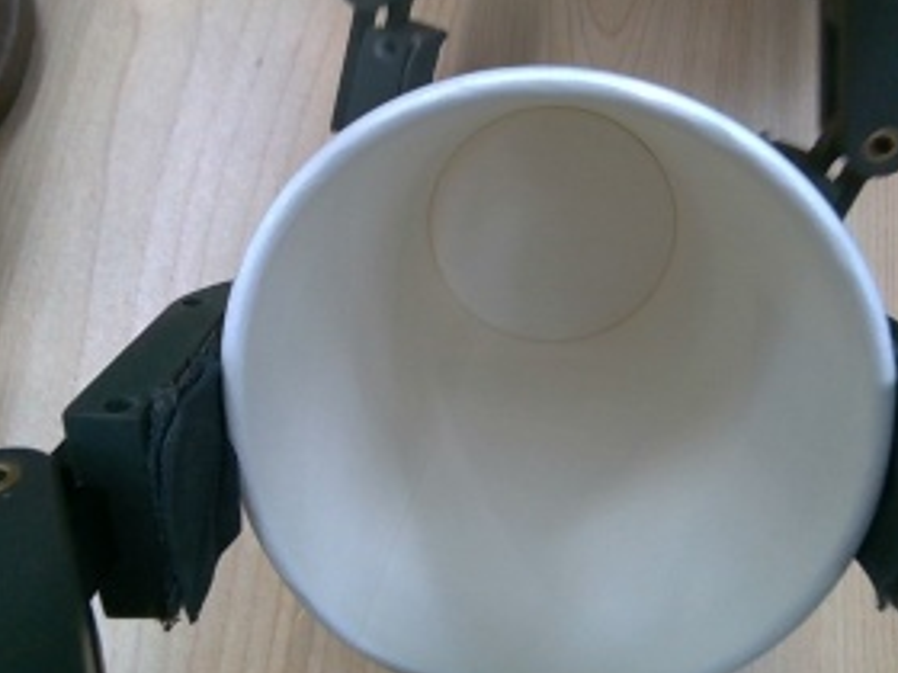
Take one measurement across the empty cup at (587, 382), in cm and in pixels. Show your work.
True span ~ 6.7 cm
Endpoints: (226, 382), (893, 382)
Span in the image = 893 - 226 = 667 px
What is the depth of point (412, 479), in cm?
9.7
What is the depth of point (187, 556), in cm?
7.2
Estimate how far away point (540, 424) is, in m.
0.115
